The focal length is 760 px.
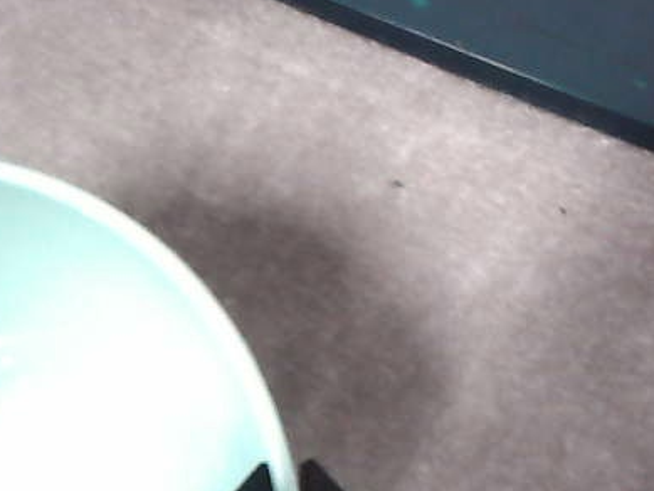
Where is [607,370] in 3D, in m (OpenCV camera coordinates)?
(0.054, 0.025, 0.150)

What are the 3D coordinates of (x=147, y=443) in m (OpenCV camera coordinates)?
(-0.036, 0.040, 0.147)

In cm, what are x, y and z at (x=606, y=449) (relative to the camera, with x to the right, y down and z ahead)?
(5.3, 3.9, 14.6)

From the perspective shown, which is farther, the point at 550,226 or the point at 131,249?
the point at 550,226

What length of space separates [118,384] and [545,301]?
8.7 cm

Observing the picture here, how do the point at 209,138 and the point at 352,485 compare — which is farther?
the point at 209,138

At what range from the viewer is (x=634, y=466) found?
0.144 meters

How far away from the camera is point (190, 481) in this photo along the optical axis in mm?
141

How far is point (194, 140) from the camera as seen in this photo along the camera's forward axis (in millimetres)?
176

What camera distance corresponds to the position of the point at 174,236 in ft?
0.559

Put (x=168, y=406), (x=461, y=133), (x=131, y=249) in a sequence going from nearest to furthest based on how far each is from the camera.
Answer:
(x=131, y=249) < (x=168, y=406) < (x=461, y=133)

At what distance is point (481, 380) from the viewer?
0.500ft

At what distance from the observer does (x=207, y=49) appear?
0.182 metres

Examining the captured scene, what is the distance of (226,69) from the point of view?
0.589ft

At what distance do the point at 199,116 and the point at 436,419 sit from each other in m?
0.087

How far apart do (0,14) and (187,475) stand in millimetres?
127

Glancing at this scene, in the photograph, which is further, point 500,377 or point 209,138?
point 209,138

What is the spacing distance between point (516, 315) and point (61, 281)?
89 millimetres

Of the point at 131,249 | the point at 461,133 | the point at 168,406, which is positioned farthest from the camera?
the point at 461,133

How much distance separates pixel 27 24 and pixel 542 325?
14.2 centimetres

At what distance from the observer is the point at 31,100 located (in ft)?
0.607

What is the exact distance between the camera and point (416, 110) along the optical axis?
0.557ft

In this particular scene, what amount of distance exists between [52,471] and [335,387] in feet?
0.202
